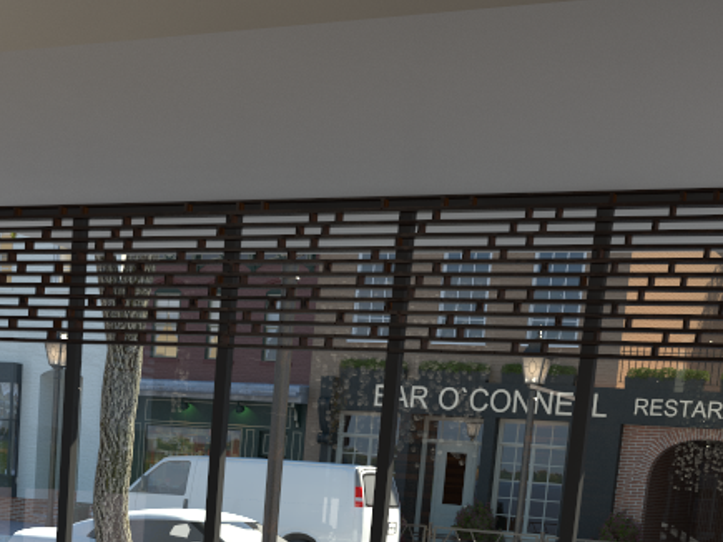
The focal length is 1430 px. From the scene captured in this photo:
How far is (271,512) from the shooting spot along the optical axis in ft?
22.1

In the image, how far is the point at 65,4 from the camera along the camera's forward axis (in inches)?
185

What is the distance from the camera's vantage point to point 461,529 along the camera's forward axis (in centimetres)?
635

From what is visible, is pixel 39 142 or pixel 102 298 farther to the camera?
pixel 102 298

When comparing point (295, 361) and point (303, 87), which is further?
point (295, 361)

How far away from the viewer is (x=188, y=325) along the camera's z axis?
278 inches

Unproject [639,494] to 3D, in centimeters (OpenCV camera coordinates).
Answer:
(115, 90, 607)

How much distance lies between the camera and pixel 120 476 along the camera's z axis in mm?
7111

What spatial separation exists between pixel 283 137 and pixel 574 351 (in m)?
1.55

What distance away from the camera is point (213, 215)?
23.0 ft

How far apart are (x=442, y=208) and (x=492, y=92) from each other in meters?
1.65

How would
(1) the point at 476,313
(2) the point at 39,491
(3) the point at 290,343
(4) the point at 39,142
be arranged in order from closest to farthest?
(4) the point at 39,142 < (1) the point at 476,313 < (3) the point at 290,343 < (2) the point at 39,491

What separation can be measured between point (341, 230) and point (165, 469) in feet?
4.57

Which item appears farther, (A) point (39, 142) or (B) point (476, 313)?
(B) point (476, 313)

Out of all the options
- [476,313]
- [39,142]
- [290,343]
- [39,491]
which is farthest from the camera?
[39,491]

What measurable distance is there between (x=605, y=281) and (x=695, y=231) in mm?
403

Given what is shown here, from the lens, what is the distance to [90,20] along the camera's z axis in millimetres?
4653

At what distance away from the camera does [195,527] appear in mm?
6894

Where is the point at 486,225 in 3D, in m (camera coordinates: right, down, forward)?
(0.52, -0.17, 6.51)

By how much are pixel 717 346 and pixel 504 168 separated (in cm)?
108

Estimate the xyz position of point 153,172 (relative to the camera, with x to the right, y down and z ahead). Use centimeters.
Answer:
(-88, -41, 646)

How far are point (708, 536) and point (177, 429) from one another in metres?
2.56

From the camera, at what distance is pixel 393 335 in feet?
21.7
